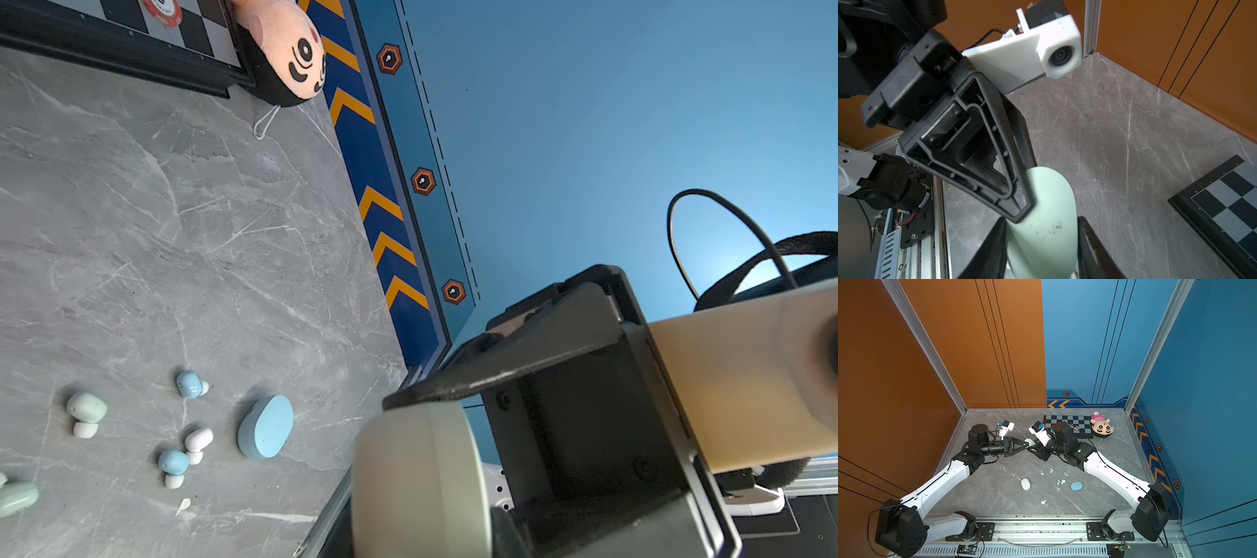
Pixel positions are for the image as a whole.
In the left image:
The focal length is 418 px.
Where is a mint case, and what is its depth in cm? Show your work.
Position in the image: (424, 509)
Opposite edges: (352, 517), (487, 513)
Apparent span = sqrt((487 - 352)**2 + (517 - 513)**2) = 135 px
Real span ~ 2.4 cm
Distance = focal length * real span / apparent span = 418 * 2.4 / 135 = 7.4 cm
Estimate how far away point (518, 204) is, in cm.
71.9
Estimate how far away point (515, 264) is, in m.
0.745
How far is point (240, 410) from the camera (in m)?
0.390
